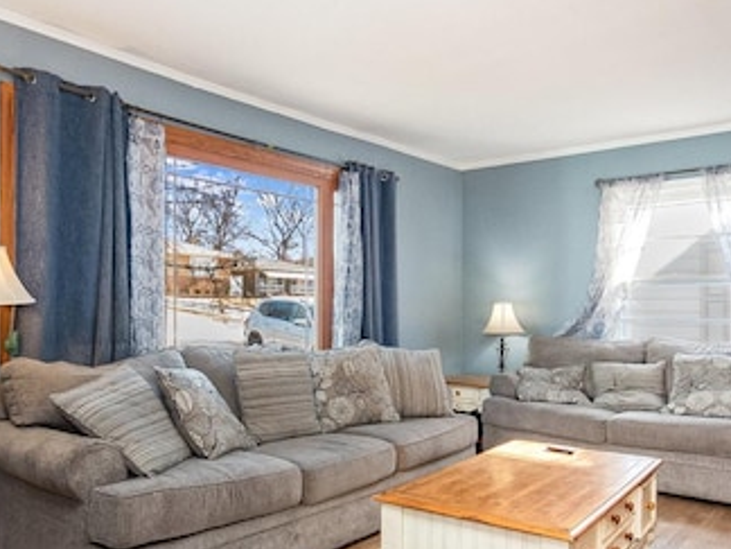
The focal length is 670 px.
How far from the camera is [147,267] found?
11.4 feet

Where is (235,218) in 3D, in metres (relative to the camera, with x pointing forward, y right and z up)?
(4.19, -0.83, 0.35)

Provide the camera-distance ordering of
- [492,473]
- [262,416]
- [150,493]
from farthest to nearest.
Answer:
[262,416] > [492,473] > [150,493]

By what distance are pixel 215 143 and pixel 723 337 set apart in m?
3.90

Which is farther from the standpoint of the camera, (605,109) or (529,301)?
(529,301)

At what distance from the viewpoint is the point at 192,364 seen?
334 centimetres

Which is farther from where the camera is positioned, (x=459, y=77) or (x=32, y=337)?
(x=459, y=77)

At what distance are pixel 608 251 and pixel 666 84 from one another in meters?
1.64

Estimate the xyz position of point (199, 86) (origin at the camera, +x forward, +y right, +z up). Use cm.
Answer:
(391, -98, 110)

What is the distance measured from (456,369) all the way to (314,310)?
1.97 m

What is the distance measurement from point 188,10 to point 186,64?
687 millimetres

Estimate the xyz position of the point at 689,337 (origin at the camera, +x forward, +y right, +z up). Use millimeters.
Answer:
(5171, 2437, -484)

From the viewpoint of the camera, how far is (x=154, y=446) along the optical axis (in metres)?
2.51

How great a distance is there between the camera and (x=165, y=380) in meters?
2.82

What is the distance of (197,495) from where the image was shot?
2.37 meters

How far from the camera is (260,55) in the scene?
3.55 meters

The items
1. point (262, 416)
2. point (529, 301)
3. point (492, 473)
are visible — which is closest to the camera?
point (492, 473)

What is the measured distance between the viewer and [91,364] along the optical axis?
318 cm

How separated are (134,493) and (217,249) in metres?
2.07

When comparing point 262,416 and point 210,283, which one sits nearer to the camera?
point 262,416

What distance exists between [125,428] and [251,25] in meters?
1.93

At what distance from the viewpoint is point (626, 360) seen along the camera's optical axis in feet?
16.1

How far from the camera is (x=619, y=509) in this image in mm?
2588
